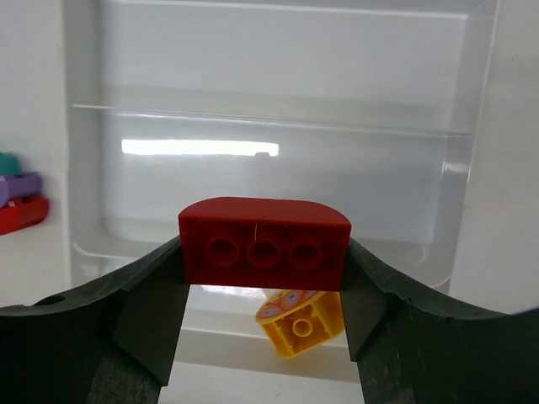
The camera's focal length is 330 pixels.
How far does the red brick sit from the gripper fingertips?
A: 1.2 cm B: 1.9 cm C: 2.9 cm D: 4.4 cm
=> C
